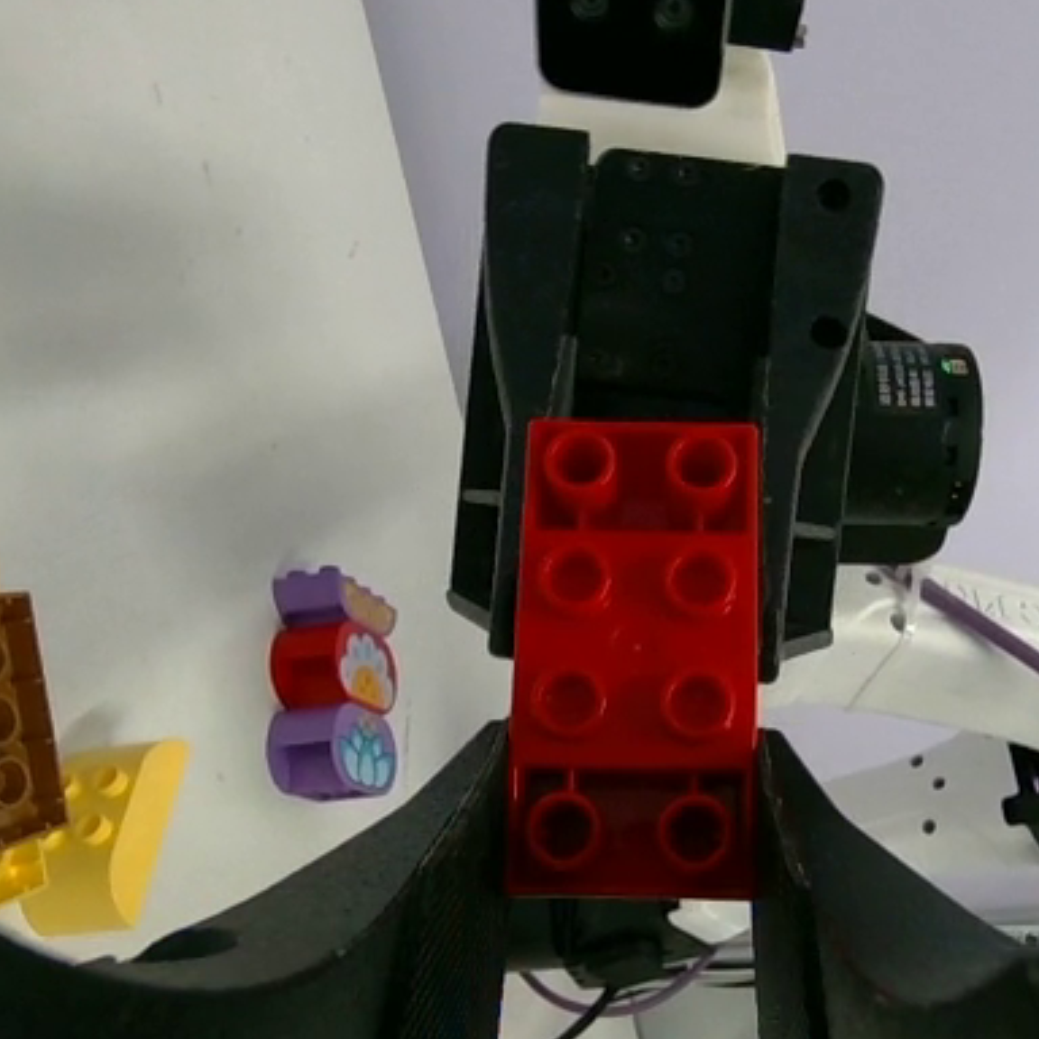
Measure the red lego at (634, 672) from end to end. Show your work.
True span ≈ 6.0 cm
Endpoints: (629, 896), (640, 423)
Apparent span = √((640 - 629)² + (896 - 423)²) = 473 px
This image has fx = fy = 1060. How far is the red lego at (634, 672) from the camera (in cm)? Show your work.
Distance from the camera = focal length × true span / apparent span = 1060 × 6.0 / 473 = 13.4 cm
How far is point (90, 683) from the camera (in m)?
0.352
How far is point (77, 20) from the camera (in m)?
0.387
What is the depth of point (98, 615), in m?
0.360
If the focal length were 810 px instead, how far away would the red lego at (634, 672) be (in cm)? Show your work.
Distance from the camera = focal length × true span / apparent span = 810 × 6.0 / 473 = 10.3 cm
